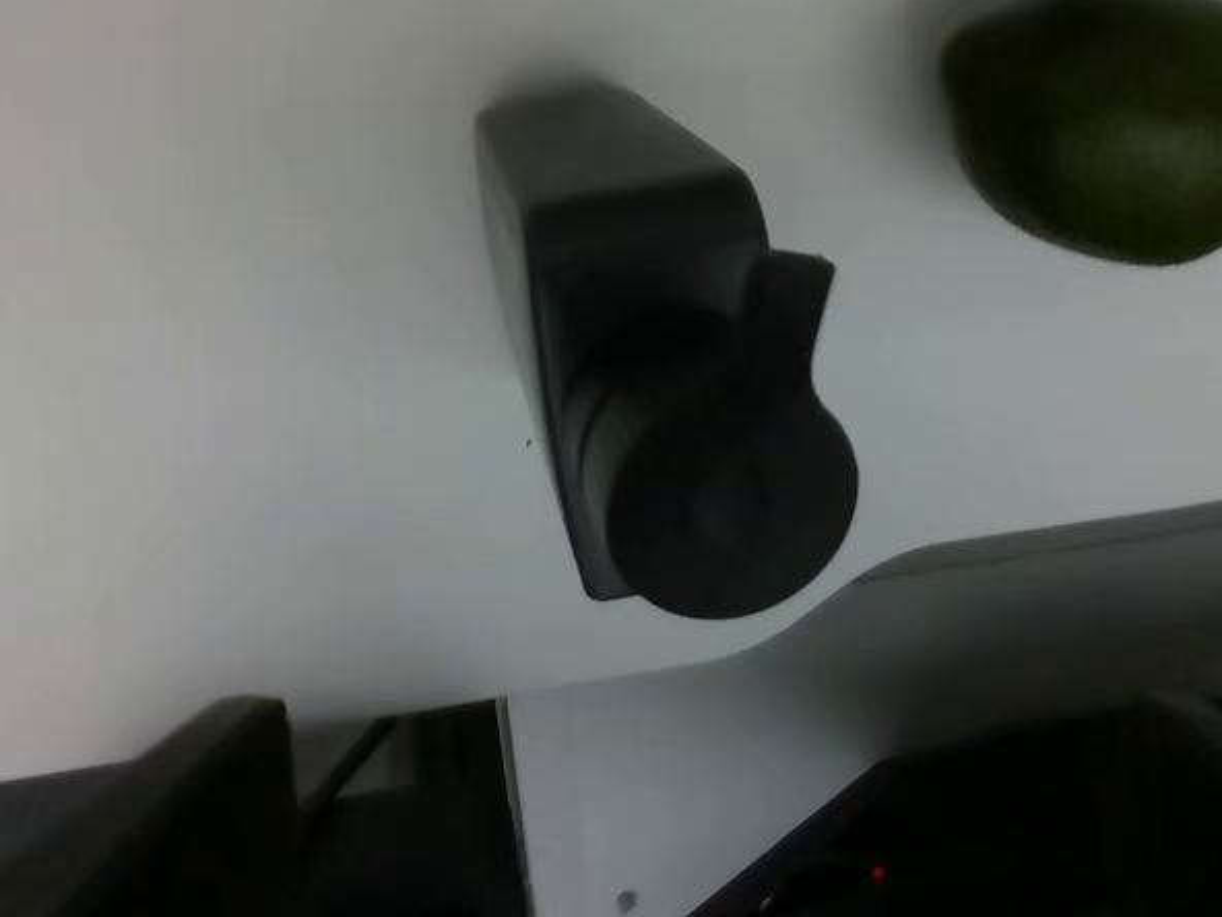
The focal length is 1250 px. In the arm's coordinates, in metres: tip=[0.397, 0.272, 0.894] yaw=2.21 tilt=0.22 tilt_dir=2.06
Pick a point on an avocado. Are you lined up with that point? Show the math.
Avocado: at (1126, 122)
Spot straight below the gripper: (613, 497)
Gap right in the image ≈ 0.116 m
Gap up in the image ≈ 0.028 m
Image right, in the arm's axes = (cos(yaw), sin(yaw)) = (cos(2.21), sin(2.21)) = (-0.597, 0.803)
Image up, in the arm's axes = (-sin(yaw), cos(yaw)) = (-0.803, -0.597)
Move = gap right × image right + gap up × image up = 0.116 × (-0.597, 0.803) + 0.028 × (-0.803, -0.597) = (-0.092, 0.076) m
Target = tip + move = (0.397, 0.272) + (-0.092, 0.076) = (0.305, 0.348) m
Distance to move = √((-0.092)² + 0.076²) = 0.119 m
Lined up (within 0.02 m)? 0.119 ≥ 0.02, so no
